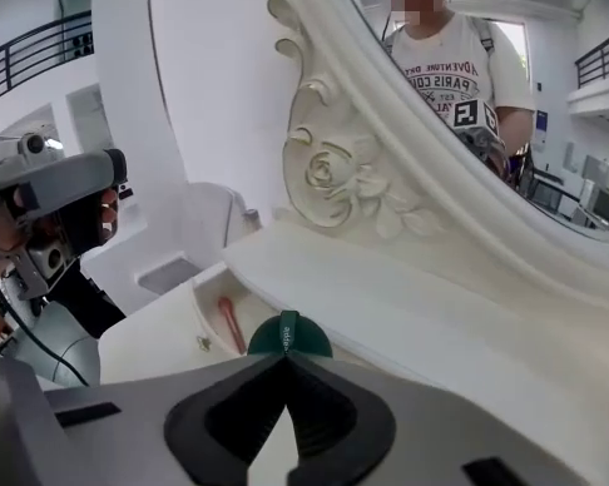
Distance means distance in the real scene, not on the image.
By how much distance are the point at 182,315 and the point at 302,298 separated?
0.242 m

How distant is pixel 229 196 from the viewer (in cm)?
47.6

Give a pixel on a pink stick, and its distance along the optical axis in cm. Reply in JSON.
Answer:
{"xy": [229, 317], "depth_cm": 25.1}

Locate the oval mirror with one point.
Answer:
[510, 92]

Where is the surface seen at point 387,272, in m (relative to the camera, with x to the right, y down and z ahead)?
(0.095, 0.032, 0.205)

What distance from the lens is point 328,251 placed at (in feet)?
0.815

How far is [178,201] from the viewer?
0.755 metres

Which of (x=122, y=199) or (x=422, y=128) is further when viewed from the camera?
(x=122, y=199)

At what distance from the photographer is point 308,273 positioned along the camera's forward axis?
213 millimetres

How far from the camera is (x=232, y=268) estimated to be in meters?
0.237

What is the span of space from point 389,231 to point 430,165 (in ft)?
0.281

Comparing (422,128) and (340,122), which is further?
(340,122)

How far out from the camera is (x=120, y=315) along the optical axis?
96.7 cm

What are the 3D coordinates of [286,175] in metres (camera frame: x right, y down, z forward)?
(-0.026, -0.100, 0.274)

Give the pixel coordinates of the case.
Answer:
[290, 332]

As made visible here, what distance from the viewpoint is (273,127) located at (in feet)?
0.990

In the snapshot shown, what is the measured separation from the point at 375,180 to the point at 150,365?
0.388 metres

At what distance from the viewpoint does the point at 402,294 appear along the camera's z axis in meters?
0.175

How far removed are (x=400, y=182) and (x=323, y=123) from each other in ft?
0.353

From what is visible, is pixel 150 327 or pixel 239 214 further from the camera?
pixel 239 214
